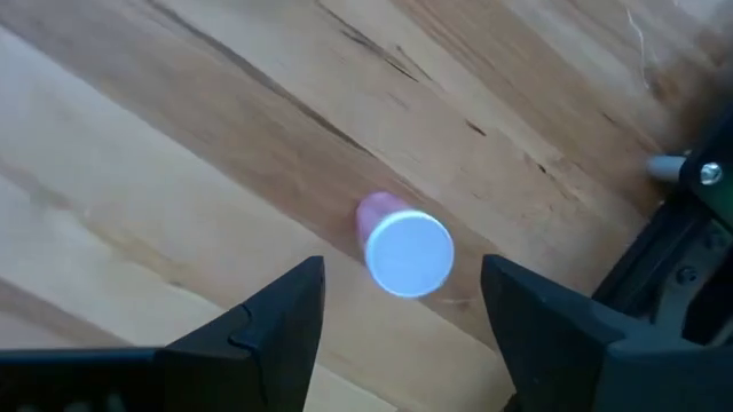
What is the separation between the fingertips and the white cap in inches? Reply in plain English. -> About 0.2 inches.
